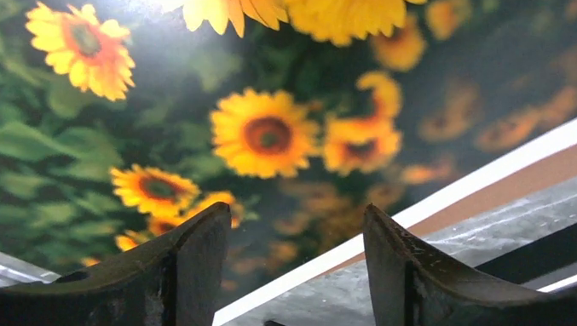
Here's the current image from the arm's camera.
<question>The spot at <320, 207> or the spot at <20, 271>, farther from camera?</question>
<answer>The spot at <20, 271> lies farther out.</answer>
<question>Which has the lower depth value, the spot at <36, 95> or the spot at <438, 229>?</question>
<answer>The closer one is the spot at <36, 95>.</answer>
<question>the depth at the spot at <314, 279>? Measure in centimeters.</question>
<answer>Maybe 28.9 cm.</answer>
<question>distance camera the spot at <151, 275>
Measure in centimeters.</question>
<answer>About 7.9 cm.</answer>
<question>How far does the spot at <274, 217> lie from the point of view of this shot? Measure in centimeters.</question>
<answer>23.7 cm or so.</answer>
